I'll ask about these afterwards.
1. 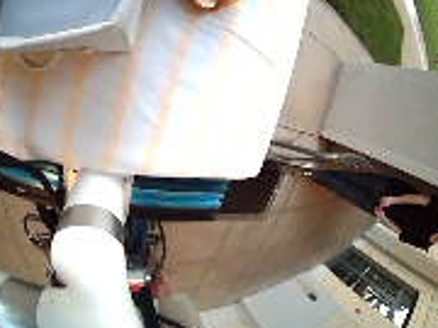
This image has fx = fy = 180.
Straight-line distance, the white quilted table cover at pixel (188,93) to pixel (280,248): 103.4 in.
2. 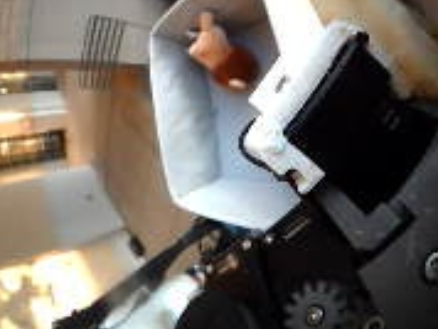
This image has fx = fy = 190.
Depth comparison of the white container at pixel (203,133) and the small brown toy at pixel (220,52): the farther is the white container.
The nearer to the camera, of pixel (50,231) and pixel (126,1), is pixel (126,1).
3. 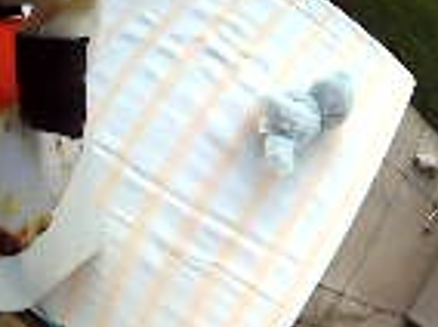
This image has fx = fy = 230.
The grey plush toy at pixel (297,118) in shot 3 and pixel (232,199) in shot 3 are 5.7 in apart.
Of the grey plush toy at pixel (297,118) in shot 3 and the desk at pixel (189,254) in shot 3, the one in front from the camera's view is the grey plush toy.
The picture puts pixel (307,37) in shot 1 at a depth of 43.6 in.
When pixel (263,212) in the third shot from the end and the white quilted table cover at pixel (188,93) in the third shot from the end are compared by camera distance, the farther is pixel (263,212) in the third shot from the end.
